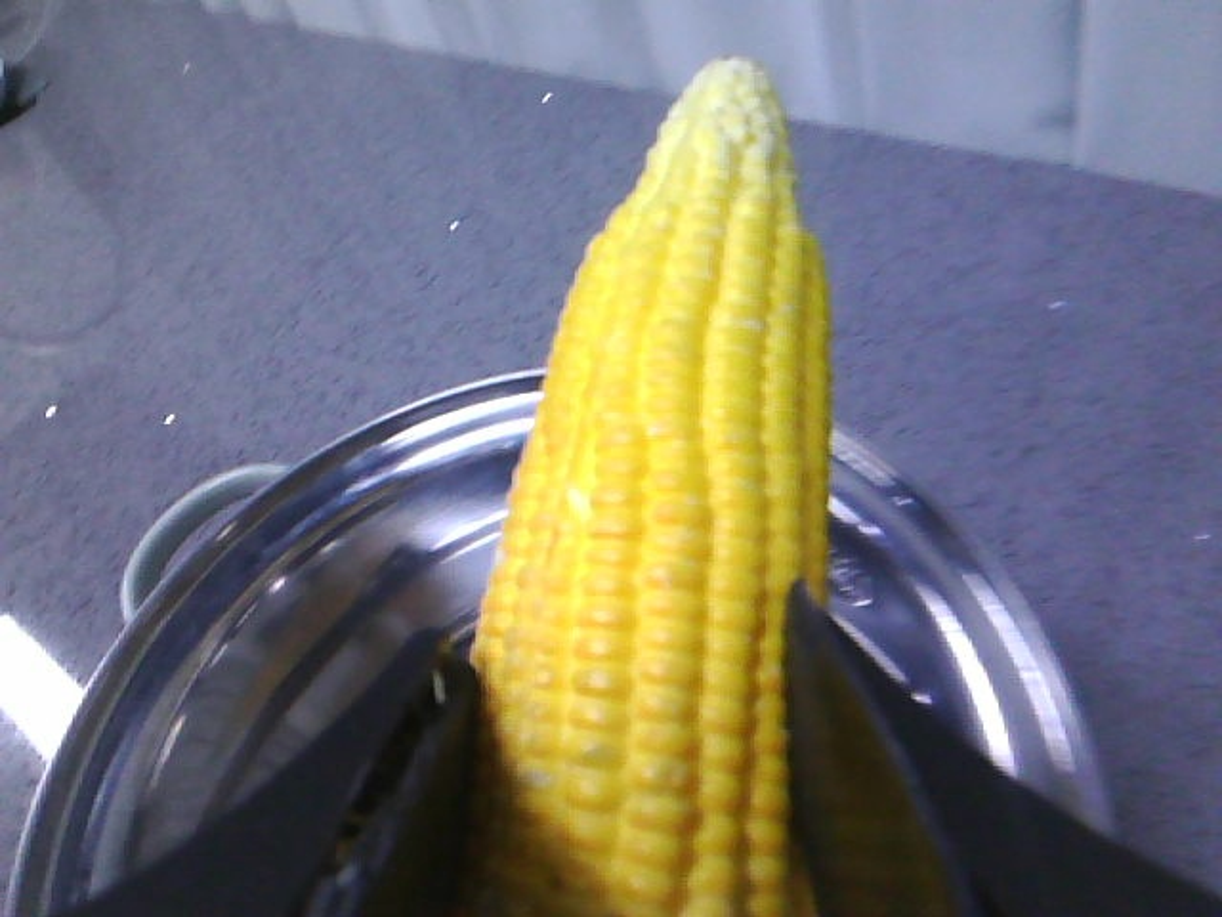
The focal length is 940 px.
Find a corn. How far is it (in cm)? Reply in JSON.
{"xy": [669, 501], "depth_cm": 10.1}
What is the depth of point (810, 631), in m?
0.093
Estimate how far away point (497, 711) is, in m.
0.093
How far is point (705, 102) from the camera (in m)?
0.135
